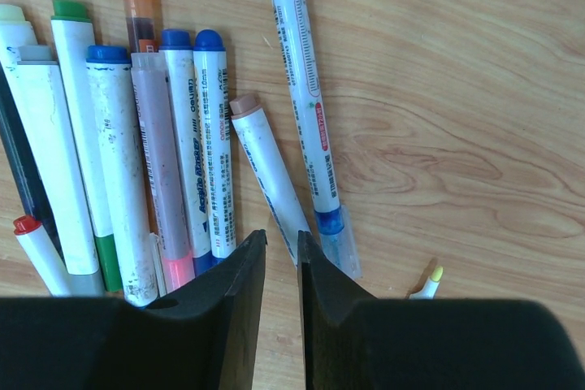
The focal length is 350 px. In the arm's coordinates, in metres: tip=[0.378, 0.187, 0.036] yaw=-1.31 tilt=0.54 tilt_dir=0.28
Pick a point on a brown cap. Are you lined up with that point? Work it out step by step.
Brown cap: at (244, 105)
Spot straight below the gripper: (281, 238)
Offset right in the picture: about -0.013 m
Offset up in the picture: about 0.055 m
Picture right, in the arm's axes = (cos(yaw), sin(yaw)) = (cos(-1.31), sin(-1.31)) = (0.258, -0.966)
Picture up, in the arm's axes = (-sin(yaw), cos(yaw)) = (0.966, 0.258)
Move = offset right * picture right + offset up * picture up = -0.013 * (0.258, -0.966) + 0.055 * (0.966, 0.258) = (0.050, 0.027) m
Goal = tip + move = (0.378, 0.187) + (0.050, 0.027) = (0.428, 0.214) m
Distance to move = sqrt(0.050^2 + 0.027^2) = 0.057 m
Lined up (within 0.02 m)? 0.057 >= 0.02, so no
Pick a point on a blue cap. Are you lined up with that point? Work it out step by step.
Blue cap: at (208, 40)
Spot straight below the gripper: (281, 238)
Offset right in the picture: about -0.025 m
Offset up in the picture: about 0.078 m
Picture right, in the arm's axes = (cos(yaw), sin(yaw)) = (cos(-1.31), sin(-1.31)) = (0.258, -0.966)
Picture up, in the arm's axes = (-sin(yaw), cos(yaw)) = (0.966, 0.258)
Move = offset right * picture right + offset up * picture up = -0.025 * (0.258, -0.966) + 0.078 * (0.966, 0.258) = (0.069, 0.044) m
Goal = tip + move = (0.378, 0.187) + (0.069, 0.044) = (0.447, 0.231) m
Distance to move = sqrt(0.069^2 + 0.044^2) = 0.082 m
Lined up (within 0.02 m)? 0.082 >= 0.02, so no
